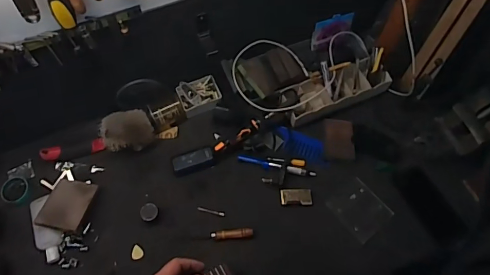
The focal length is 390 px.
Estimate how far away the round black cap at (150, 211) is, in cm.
90.1
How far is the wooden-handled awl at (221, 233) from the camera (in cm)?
87.7
